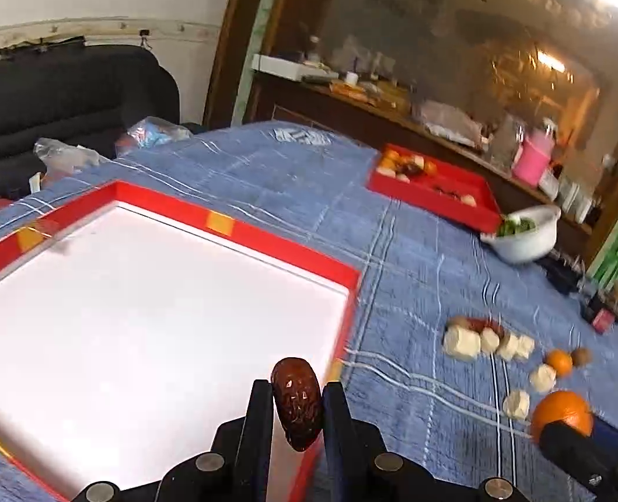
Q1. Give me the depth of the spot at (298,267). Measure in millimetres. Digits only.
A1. 324

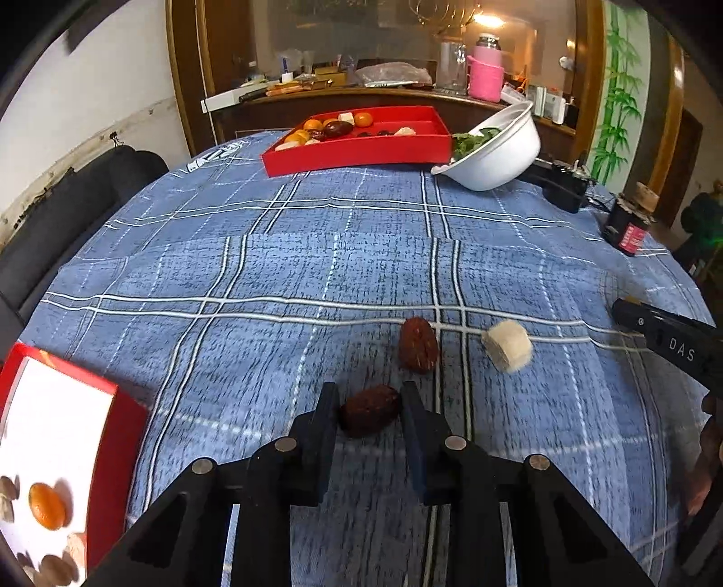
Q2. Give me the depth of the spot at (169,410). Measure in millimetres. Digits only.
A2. 122

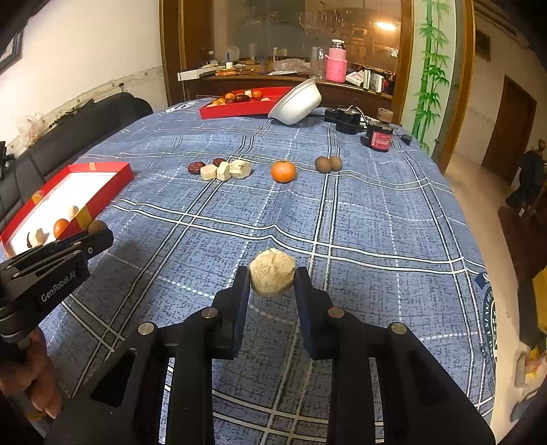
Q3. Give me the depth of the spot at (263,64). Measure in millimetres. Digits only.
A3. 786

